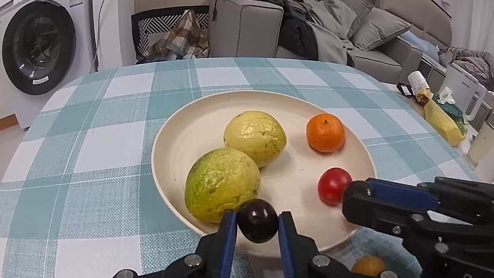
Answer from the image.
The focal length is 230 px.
In reality, the orange mandarin is 0.04m wide.
The photo places the orange mandarin at a depth of 0.21m.
The wide cream round plate appears at a camera distance of 0.19m.
